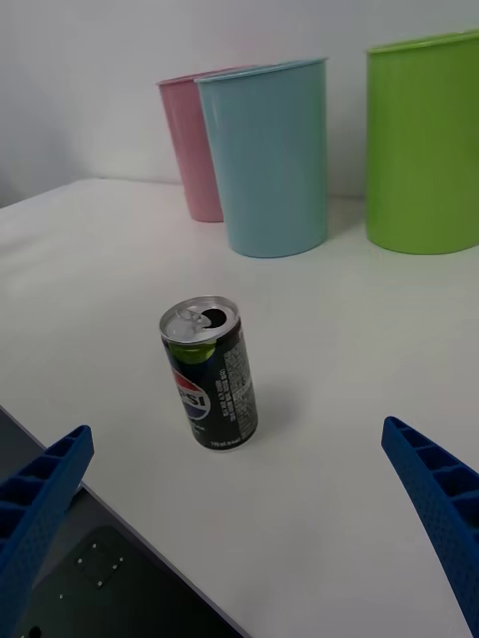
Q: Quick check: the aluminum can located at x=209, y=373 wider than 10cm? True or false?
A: false
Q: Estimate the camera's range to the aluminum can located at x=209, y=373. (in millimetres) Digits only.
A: 243
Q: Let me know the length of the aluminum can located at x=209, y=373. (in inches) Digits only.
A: 4
